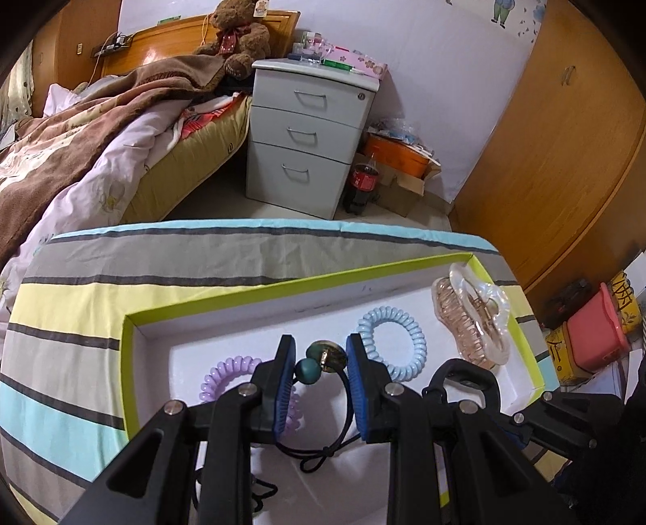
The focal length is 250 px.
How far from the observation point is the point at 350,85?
57.0 cm

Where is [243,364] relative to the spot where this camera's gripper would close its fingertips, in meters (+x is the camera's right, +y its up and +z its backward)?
(-0.043, -0.014, -0.001)

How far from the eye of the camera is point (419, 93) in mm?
850

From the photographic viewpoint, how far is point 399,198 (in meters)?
1.070

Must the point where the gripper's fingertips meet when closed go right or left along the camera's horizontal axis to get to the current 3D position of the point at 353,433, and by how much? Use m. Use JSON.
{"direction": "right", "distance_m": 0.020}

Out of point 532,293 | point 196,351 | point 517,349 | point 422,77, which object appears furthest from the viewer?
point 422,77

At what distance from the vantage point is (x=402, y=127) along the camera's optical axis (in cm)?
94.4

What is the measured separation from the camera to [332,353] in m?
0.122

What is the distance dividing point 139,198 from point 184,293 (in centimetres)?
44.3

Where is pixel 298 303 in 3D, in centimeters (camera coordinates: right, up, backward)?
(-1.3, -1.6, -15.5)

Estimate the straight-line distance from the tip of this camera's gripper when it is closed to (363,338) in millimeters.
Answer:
40

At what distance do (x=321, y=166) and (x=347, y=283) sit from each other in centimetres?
76.7

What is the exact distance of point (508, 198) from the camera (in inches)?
27.37

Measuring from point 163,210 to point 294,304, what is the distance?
56.1cm

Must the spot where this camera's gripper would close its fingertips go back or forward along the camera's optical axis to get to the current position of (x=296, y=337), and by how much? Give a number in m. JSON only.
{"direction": "forward", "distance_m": 0.023}

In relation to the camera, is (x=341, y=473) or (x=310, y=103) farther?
(x=310, y=103)

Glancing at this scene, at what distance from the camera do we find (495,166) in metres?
0.813

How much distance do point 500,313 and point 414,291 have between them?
7.8cm

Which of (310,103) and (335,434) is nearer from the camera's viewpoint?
(335,434)

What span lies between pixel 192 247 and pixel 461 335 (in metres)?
0.222

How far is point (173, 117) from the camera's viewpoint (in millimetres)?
488

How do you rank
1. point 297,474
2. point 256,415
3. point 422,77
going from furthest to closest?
point 422,77 > point 297,474 > point 256,415

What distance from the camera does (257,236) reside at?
19.8 centimetres

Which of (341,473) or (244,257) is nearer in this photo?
(341,473)

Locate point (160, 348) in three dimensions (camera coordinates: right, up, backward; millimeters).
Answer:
(-98, -43, -125)

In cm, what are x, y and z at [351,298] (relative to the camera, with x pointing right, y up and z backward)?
(2.2, -1.5, -17.4)

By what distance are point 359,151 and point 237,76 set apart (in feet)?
1.918
